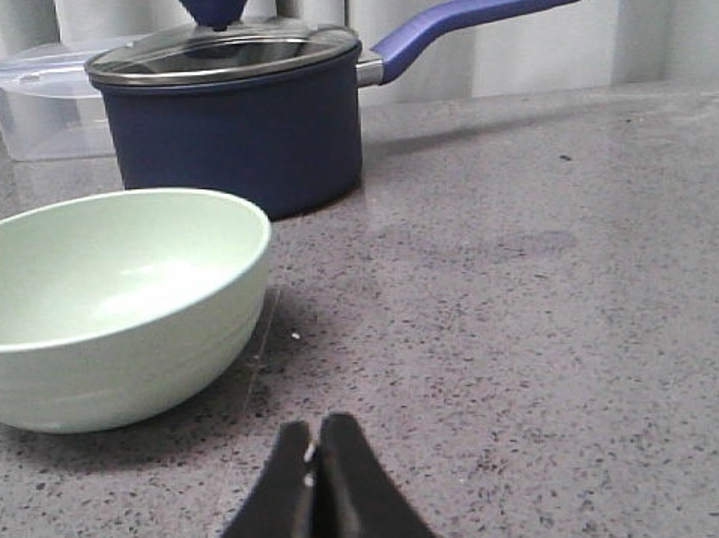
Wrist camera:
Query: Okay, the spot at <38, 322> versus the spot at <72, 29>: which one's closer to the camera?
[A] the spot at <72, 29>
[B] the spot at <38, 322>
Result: B
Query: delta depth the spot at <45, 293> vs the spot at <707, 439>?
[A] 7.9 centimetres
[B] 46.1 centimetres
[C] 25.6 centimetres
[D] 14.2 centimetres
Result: A
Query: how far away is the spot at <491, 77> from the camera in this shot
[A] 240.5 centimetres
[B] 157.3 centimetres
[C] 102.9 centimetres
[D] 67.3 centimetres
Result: D
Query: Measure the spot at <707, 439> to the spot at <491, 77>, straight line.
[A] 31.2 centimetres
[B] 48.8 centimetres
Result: B
